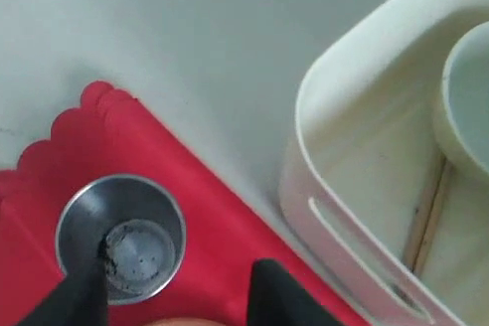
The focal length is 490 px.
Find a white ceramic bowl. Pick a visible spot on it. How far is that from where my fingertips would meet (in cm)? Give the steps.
Where the fingertips would meet: at (182, 296), depth ≈ 12.0 cm
White ceramic bowl: at (466, 103), depth ≈ 37.0 cm
Ahead = object depth − fingertip depth = 37.0 − 12.0 = 25.0 cm
Right of the fingertips ≈ 21.6 cm
Down from the fingertips ≈ -7.4 cm
Straight-line distance = √(ahead² + right² + down²) = √(25.0² + 21.6² + (-7.4)²) = 33.9 cm
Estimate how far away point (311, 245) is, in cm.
34.2
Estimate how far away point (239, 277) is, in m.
0.343
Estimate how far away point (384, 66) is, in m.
0.340
